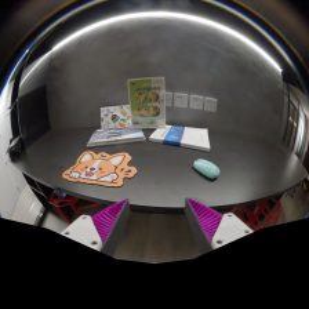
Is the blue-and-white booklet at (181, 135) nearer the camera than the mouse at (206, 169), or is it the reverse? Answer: the mouse
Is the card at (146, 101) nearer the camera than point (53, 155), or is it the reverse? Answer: point (53, 155)
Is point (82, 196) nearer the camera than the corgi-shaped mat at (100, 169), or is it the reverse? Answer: point (82, 196)
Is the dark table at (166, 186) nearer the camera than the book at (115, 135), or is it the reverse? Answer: the dark table
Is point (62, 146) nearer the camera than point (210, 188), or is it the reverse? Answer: point (210, 188)
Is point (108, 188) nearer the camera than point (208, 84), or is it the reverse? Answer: point (108, 188)
